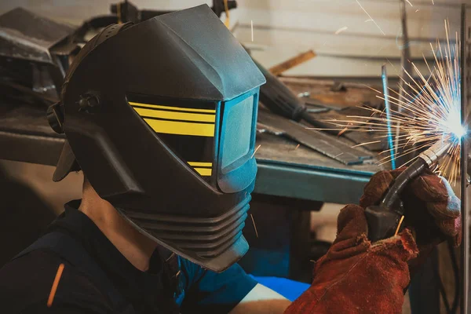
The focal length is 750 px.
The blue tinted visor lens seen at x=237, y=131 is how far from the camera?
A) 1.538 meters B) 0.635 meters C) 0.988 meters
C)
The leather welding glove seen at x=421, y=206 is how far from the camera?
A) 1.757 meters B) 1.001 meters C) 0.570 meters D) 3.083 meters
B)
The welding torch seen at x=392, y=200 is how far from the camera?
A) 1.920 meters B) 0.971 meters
B)
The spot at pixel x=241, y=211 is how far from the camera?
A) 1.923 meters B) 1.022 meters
B)
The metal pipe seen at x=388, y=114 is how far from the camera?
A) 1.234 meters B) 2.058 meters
A)
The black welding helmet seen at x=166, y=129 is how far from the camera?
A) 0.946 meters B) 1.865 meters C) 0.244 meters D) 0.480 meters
A)
